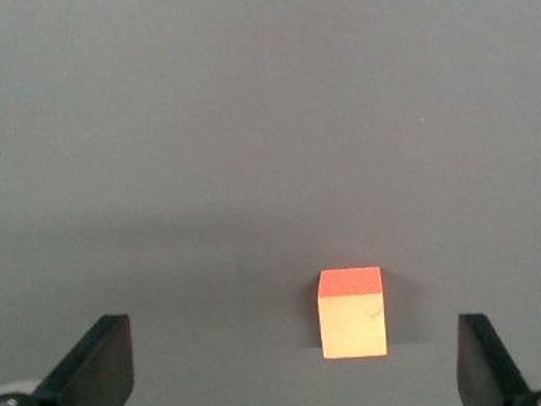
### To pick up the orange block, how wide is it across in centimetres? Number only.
6

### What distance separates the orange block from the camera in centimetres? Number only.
52

